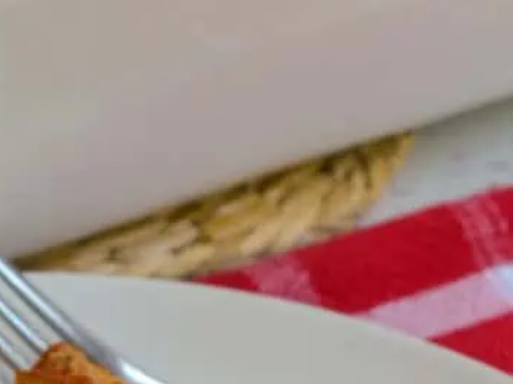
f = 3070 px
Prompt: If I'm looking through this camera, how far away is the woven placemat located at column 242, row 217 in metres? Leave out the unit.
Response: 0.753

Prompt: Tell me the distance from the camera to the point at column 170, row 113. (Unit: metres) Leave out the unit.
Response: 0.703

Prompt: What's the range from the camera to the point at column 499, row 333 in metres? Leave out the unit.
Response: 0.701

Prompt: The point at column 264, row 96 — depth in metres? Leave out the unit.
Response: 0.718

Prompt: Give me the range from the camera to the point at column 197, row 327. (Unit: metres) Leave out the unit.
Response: 0.665

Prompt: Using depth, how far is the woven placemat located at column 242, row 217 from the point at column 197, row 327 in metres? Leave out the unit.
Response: 0.094

